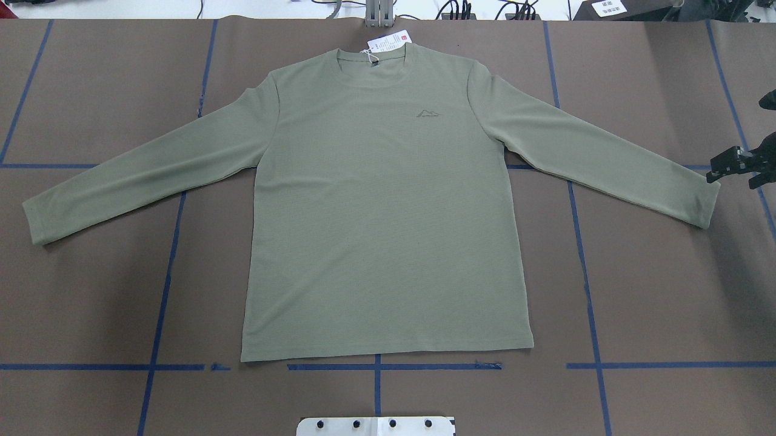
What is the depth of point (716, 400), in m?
0.748
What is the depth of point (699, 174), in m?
0.897
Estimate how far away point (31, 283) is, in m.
0.796
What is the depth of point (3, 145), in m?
0.898
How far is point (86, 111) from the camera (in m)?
0.938
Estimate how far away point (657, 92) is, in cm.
97.7
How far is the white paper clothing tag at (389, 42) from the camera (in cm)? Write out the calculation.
Opposite edges: (369, 48), (409, 35)
Real size ~ 10.3 cm
Size in pixels = sqrt((409 - 369)**2 + (48 - 35)**2) = 42 px
Focal length ~ 420 px
Depth = focal length * real size / size in pixels = 420 * 10.3 / 42 = 103.0 cm
